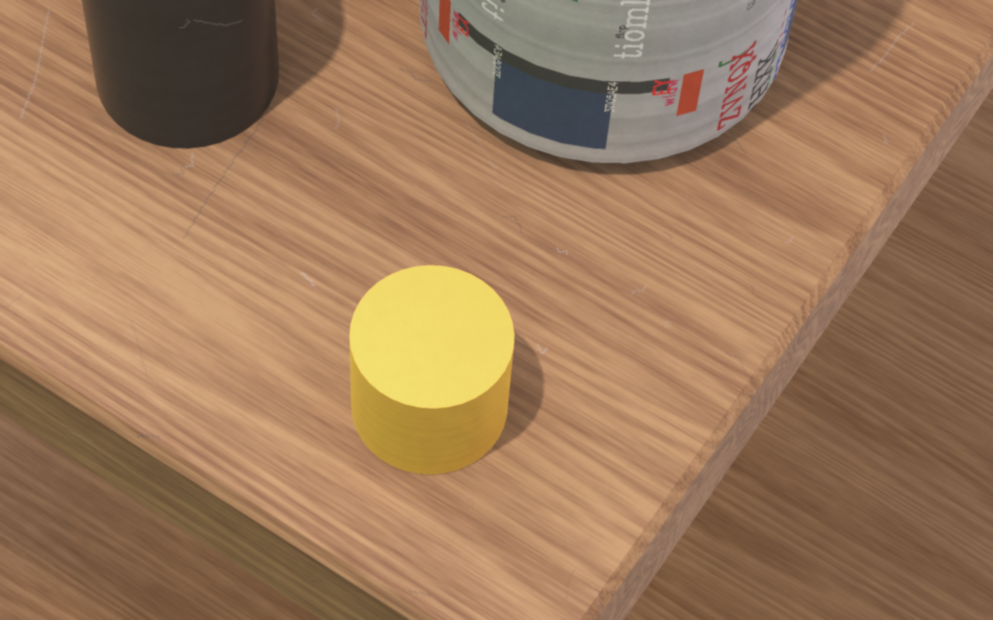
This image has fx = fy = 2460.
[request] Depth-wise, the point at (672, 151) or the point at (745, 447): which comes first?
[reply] Between the point at (672, 151) and the point at (745, 447), the one that comes first in depth is the point at (672, 151).
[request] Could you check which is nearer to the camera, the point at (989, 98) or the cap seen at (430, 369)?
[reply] In the depth comparison of the point at (989, 98) and the cap seen at (430, 369), the closer one is the cap seen at (430, 369).
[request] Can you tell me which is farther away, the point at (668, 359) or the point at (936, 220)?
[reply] In terms of distance to the camera, between the point at (668, 359) and the point at (936, 220) the larger belongs to the point at (936, 220).
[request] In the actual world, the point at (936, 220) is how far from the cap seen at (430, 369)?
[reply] In the real scene, the point at (936, 220) and the cap seen at (430, 369) are separated by 1082 mm, point to point.
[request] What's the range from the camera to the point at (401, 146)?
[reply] The scene depth at the point at (401, 146) is 477 mm.
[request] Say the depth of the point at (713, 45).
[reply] From where the picture was taken, the point at (713, 45) is about 444 mm away.
